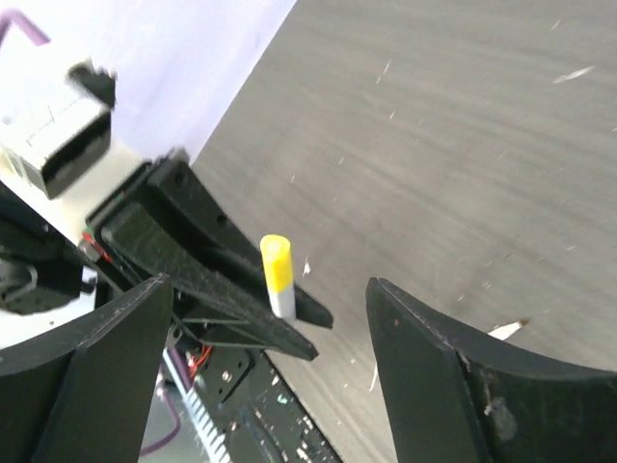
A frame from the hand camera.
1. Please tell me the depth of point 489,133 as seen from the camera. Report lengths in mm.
Maybe 381 millimetres.
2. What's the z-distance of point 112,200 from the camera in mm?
206 millimetres or so.
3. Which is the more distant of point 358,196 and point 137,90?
That would be point 137,90.
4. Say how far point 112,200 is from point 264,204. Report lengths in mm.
Around 329 millimetres.
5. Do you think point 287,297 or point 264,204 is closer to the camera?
That would be point 287,297.
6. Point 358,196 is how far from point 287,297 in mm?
About 265 millimetres.
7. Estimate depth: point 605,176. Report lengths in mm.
About 319 millimetres from the camera.
